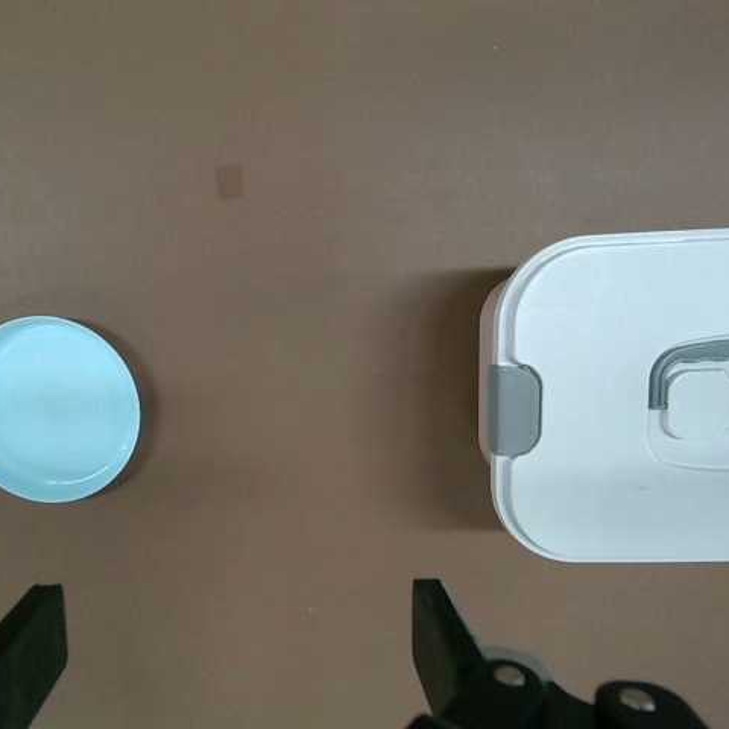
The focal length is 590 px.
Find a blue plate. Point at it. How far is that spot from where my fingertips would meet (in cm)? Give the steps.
Where the fingertips would meet: at (242, 593), depth ≈ 16.4 cm
Blue plate: at (47, 401), depth ≈ 58.5 cm
Ahead = object depth − fingertip depth = 58.5 − 16.4 = 42.1 cm
Right of the fingertips ≈ -22.1 cm
Down from the fingertips ≈ -3.2 cm
Total distance = √(ahead² + right² + down²) = √(42.1² + (-22.1)² + (-3.2)²) = 47.7 cm
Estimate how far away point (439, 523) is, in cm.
58.4
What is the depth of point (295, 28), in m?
0.53
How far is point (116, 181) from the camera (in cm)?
55.3
